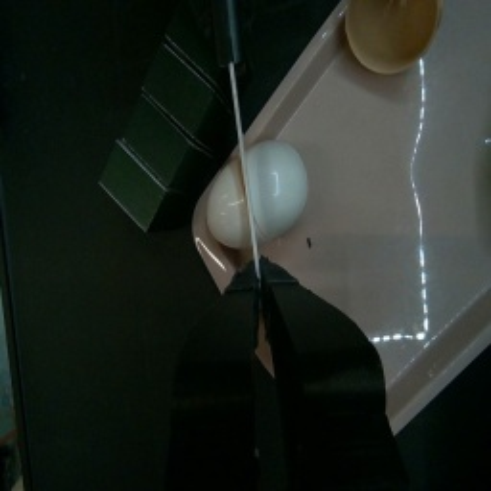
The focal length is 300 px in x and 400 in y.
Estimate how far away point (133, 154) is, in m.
0.169
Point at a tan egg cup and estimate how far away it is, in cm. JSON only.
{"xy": [394, 29], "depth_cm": 16.1}
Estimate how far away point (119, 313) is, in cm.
21.7
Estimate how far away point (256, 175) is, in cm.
15.9
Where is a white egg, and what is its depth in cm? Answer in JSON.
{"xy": [279, 190], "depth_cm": 15.8}
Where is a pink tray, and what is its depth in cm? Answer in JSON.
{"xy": [411, 183], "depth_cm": 17.4}
